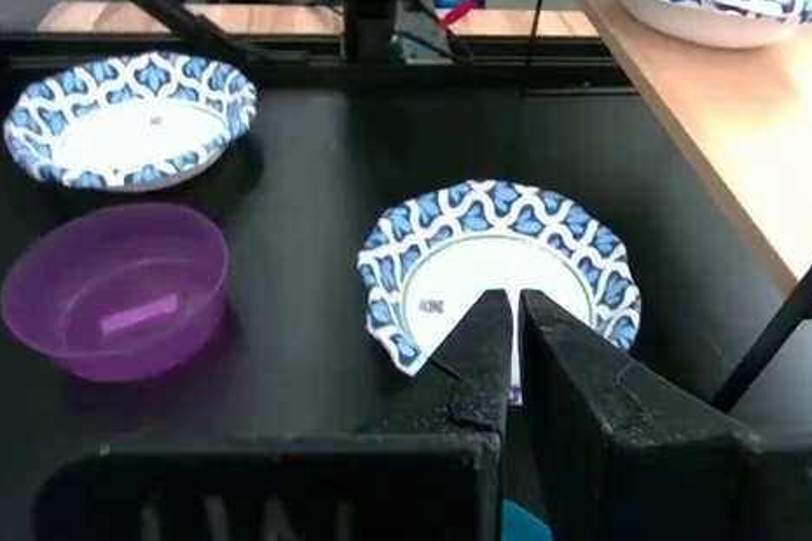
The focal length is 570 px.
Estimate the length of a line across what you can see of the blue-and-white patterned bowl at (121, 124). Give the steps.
Real span ≈ 17.8 cm
Edge pixels: (4, 122), (250, 122)
Span in pixels = 250 - 4 = 246 px
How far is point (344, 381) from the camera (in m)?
0.340
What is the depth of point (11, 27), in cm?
59.0
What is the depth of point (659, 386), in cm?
6.9
